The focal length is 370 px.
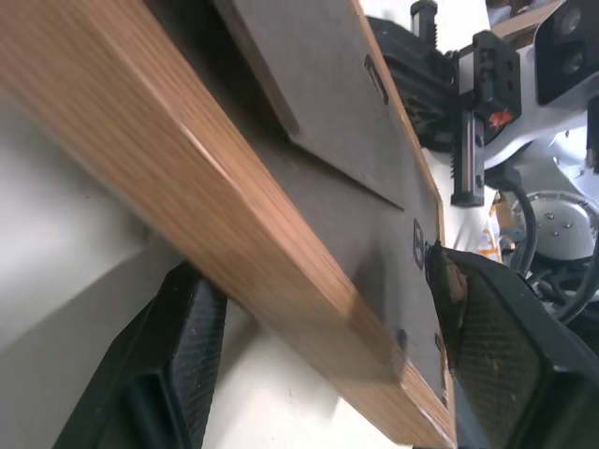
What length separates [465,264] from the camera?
8.1cm

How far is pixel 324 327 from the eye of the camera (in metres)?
0.074

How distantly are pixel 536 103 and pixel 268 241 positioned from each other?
0.160m

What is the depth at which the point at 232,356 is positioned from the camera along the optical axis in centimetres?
10.5

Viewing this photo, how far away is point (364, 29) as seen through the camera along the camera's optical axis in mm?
134

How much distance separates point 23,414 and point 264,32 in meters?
0.083

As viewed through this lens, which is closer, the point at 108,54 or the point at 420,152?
the point at 108,54

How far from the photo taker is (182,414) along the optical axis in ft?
0.211

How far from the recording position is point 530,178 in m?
0.240

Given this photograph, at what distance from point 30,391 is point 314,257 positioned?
0.060 metres

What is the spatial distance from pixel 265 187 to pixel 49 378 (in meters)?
0.057

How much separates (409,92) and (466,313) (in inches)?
4.88

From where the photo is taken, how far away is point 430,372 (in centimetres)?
10.6

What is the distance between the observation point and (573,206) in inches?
9.84

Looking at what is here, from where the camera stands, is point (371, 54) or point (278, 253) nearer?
point (278, 253)

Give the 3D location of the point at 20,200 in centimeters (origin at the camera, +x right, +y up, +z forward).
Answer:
(-5.4, 0.5, 7.1)

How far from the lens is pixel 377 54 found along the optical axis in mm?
141

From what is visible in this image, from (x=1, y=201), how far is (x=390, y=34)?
0.152 m

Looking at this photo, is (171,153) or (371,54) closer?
(171,153)

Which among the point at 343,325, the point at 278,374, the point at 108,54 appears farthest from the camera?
the point at 278,374

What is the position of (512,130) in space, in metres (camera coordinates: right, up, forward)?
(0.106, 0.048, 0.182)

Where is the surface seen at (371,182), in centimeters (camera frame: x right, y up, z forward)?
(2.1, 1.3, 11.0)

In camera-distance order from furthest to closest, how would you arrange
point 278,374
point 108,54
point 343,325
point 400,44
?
1. point 400,44
2. point 278,374
3. point 343,325
4. point 108,54
